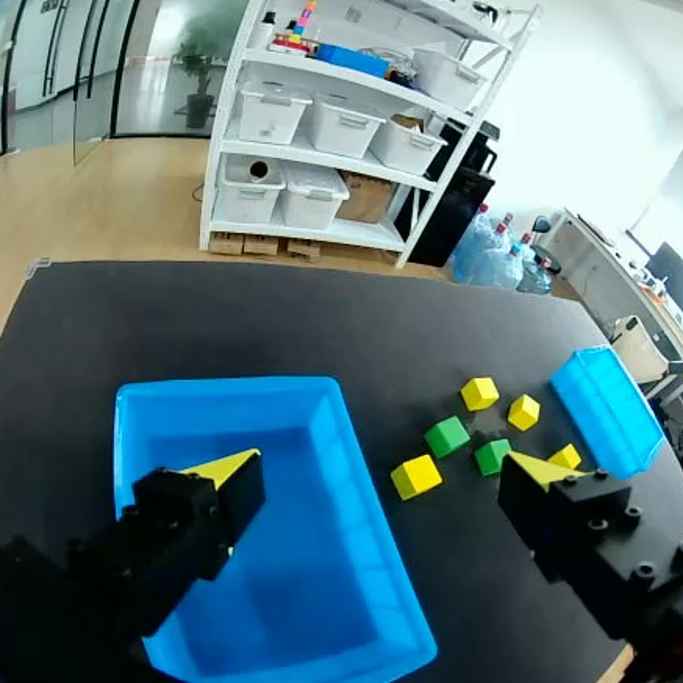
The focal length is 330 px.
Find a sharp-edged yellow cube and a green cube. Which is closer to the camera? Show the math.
Sharp-edged yellow cube: pixel (524, 414), depth ≈ 38.5 cm
Green cube: pixel (447, 435), depth ≈ 31.3 cm
Depths: 31.3 < 38.5
Closer to the camera: green cube
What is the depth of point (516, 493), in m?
0.093
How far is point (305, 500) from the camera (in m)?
0.242
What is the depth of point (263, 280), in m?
0.392
